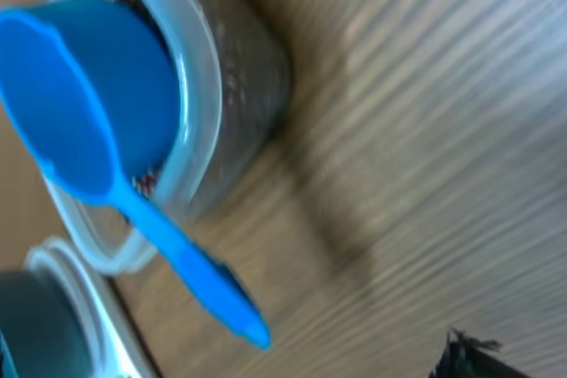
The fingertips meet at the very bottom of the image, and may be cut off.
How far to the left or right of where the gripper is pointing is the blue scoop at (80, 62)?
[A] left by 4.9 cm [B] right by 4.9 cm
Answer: A
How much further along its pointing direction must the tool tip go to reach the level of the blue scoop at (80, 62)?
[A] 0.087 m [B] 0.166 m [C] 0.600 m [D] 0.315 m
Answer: A
